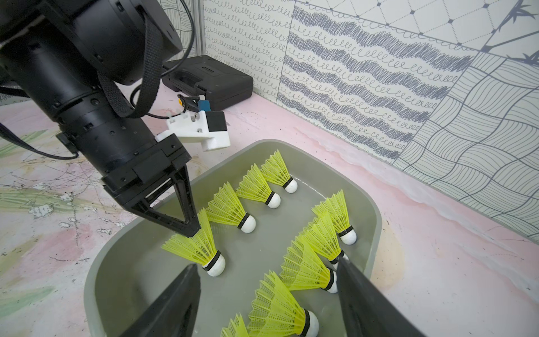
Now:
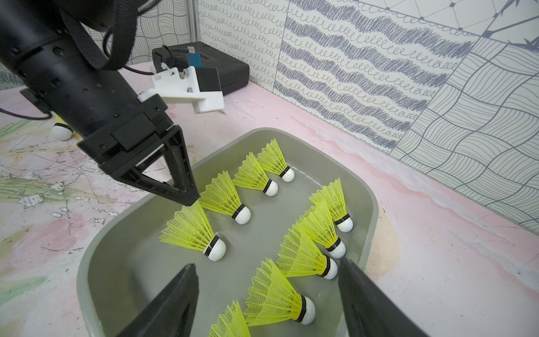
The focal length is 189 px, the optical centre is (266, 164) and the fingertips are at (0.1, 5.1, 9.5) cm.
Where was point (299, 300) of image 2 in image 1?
[302, 314]
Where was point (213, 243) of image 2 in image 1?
[214, 260]
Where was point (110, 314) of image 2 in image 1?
[114, 326]
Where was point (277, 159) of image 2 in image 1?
[280, 171]
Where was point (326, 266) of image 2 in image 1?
[330, 280]
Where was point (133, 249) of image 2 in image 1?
[138, 260]
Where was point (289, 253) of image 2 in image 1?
[292, 266]
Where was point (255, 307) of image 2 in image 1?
[258, 320]
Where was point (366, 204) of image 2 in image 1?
[370, 216]
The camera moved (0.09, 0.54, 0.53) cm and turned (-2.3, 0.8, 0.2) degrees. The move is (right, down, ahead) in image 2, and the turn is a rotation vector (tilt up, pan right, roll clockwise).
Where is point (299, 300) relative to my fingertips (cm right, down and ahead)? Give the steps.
In image 1: (302, 314)
Lens distortion: small
Without the rotation = (302, 314) rotated by (2.3, -0.8, -0.2) degrees = (299, 302)
Shift in y = 302 - 300 = 2 px, too small to triangulate
Depth by eye ≈ 21.9 cm
Right of the camera ≈ 3.7 cm
Down from the camera ≈ 14.7 cm
From the fingertips = (right, down, depth) - fingertips = (3.7, 14.7, 21.9) - (0.1, 5.1, 9.5) = (3.6, 9.6, 12.4) cm
Is that point where the fingertips would close? no
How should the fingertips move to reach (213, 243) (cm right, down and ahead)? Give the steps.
In image 1: (214, 260)
Lens distortion: small
Without the rotation = (214, 260) rotated by (2.3, -0.8, -0.2) degrees = (213, 251)
Shift in y = 251 - 243 = 8 px, too small to triangulate
Depth by eye ≈ 24.6 cm
Right of the camera ≈ -7.0 cm
Down from the camera ≈ 9.6 cm
From the fingertips = (right, down, depth) - fingertips = (-7.0, 9.6, 24.6) - (0.1, 5.1, 9.5) = (-7.1, 4.5, 15.1) cm
Is that point where the fingertips would close? no
